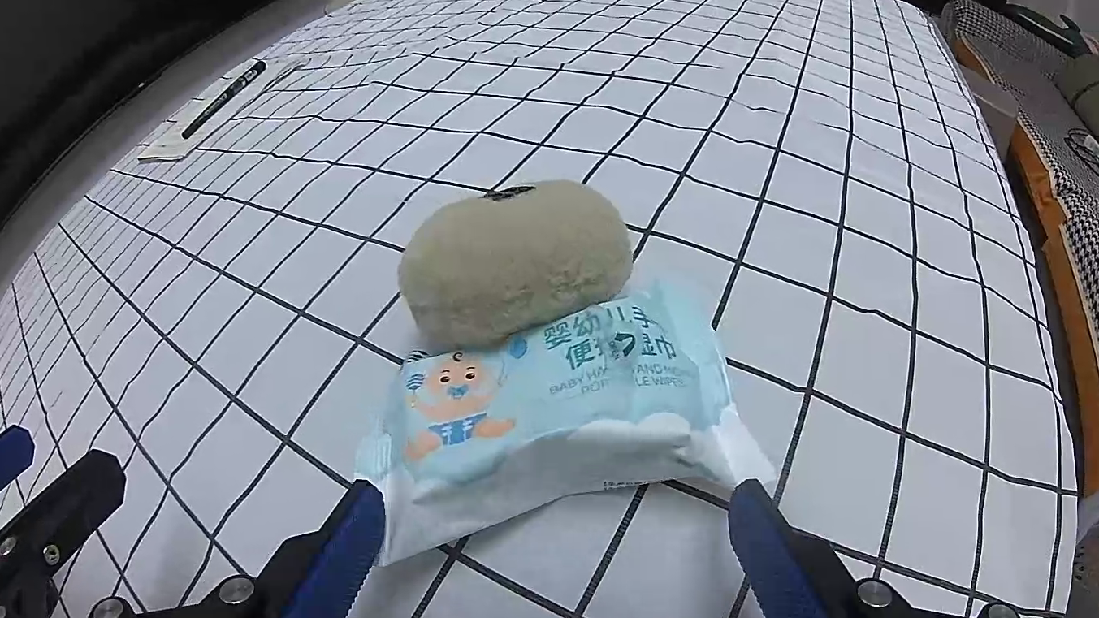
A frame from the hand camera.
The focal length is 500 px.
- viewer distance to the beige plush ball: 13 centimeters.
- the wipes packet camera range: 12 centimeters.
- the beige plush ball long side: 6 centimeters.
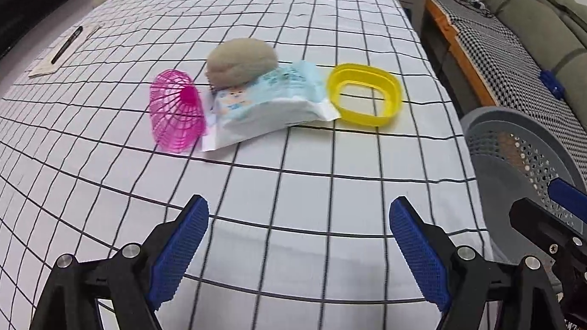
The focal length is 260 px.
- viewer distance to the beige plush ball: 21 centimeters.
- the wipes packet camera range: 20 centimeters.
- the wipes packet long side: 10 centimeters.
